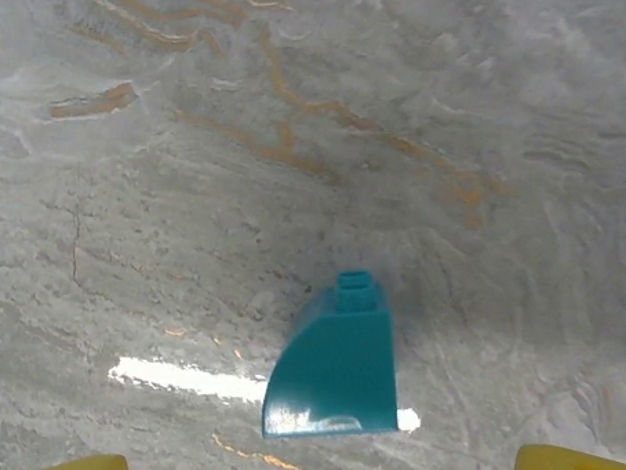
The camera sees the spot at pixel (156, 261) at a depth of 15.1 centimeters.
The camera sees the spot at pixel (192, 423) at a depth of 15.6 centimeters.
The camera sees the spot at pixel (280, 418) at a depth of 12.0 centimeters.
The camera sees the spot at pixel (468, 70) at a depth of 14.0 centimeters.
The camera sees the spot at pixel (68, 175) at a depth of 15.0 centimeters.
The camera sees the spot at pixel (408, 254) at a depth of 14.6 centimeters.
